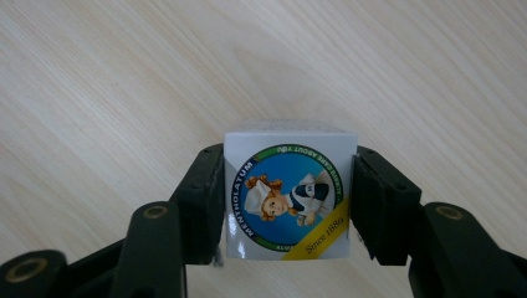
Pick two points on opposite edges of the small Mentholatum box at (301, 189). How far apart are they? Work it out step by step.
Actual span ≈ 3.6 cm
Opposite edges: (226, 189), (349, 189)
Span in pixels = 349 − 226 = 123 px
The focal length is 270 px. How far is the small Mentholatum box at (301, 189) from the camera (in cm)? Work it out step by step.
Depth = focal length × actual span ÷ span in pixels = 270 × 3.6 ÷ 123 = 7.9 cm
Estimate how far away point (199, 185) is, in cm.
6.8
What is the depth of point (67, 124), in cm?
18.7
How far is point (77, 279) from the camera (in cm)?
5.9
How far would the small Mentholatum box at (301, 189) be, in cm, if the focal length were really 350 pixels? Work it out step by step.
Depth = focal length × actual span ÷ span in pixels = 350 × 3.6 ÷ 123 = 10.2 cm
